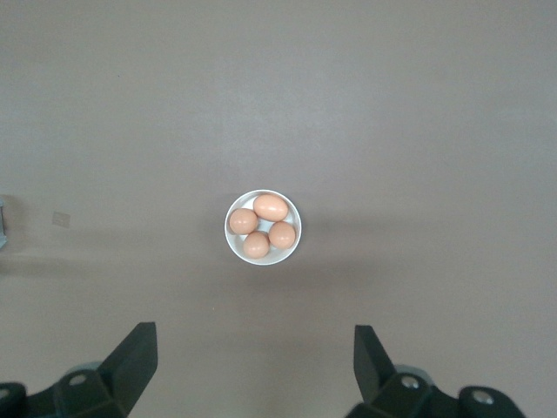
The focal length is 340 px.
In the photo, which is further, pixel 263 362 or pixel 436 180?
pixel 263 362

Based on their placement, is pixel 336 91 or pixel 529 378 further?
pixel 529 378

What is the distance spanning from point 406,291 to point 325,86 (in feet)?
1.221

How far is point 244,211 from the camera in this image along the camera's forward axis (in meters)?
0.532

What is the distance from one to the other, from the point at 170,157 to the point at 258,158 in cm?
14.8

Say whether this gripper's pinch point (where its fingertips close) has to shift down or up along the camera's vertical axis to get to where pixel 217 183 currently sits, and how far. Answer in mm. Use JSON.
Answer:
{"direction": "up", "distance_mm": 105}

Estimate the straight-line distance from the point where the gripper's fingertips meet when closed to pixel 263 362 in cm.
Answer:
49.3

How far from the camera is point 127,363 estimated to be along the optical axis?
12.1cm

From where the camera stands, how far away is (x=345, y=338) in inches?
23.51

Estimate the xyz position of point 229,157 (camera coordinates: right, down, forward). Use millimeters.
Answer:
(-85, -88, 557)

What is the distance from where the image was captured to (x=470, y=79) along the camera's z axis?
0.534 m

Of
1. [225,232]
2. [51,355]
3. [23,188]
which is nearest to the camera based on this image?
[225,232]

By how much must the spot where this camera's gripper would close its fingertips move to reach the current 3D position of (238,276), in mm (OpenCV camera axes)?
(-62, 55, 421)

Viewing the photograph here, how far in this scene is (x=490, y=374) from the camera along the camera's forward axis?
601 mm

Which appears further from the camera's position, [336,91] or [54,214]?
[54,214]

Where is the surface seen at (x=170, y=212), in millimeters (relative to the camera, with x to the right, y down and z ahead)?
(-188, 3, 571)

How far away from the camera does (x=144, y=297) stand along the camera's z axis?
0.593 metres

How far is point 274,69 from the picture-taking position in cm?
53.7

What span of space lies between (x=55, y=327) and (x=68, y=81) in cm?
43.2

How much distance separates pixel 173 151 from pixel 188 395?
0.445 m

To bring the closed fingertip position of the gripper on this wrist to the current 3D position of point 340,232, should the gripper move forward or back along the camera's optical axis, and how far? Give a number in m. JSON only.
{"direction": "forward", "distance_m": 0.408}

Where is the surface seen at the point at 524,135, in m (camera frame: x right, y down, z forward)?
(0.398, -0.122, 0.544)

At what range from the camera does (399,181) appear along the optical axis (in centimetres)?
55.8

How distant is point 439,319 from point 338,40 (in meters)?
0.501

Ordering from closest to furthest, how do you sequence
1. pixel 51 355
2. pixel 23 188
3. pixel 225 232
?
pixel 225 232 → pixel 23 188 → pixel 51 355

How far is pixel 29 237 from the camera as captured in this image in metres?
0.581

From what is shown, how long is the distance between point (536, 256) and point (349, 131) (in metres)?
0.388
